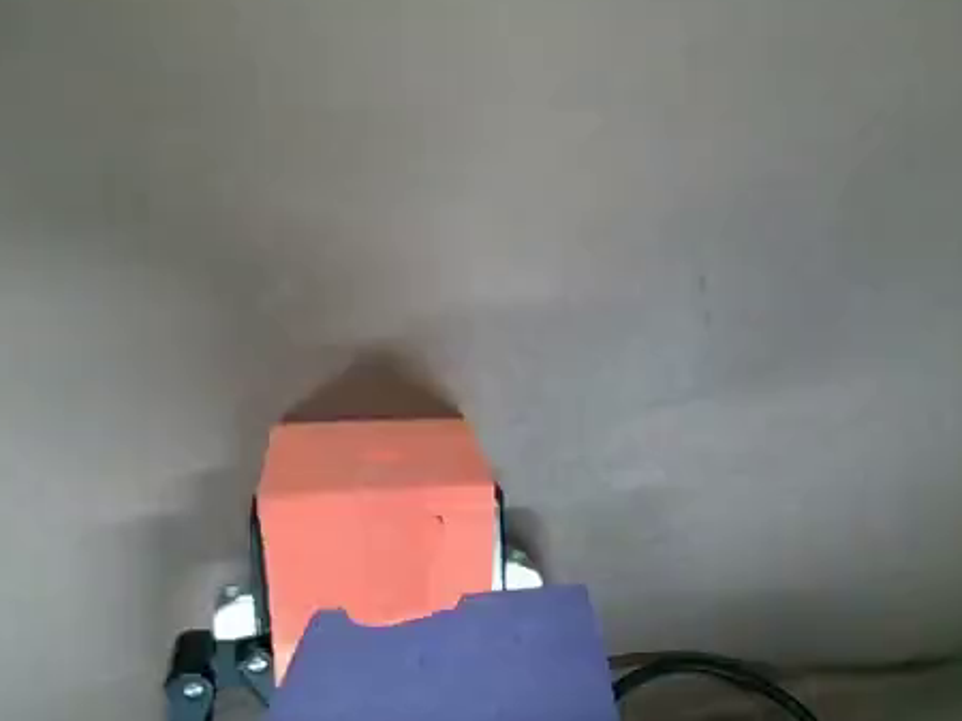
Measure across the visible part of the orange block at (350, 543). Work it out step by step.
True size ≈ 5.7 cm
Opposite edges: (264, 553), (495, 527)
Size in pixels = √((495 - 264)² + (553 - 527)²) = 232 px
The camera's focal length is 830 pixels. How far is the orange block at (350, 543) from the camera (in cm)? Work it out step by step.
Distance = focal length × true size / size in pixels = 830 × 5.7 / 232 = 20.4 cm
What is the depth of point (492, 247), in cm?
25.6
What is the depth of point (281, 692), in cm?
13.5
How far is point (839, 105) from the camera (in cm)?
25.6
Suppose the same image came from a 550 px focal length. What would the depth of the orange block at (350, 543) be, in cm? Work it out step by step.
Distance = focal length × true size / size in pixels = 550 × 5.7 / 232 = 13.5 cm
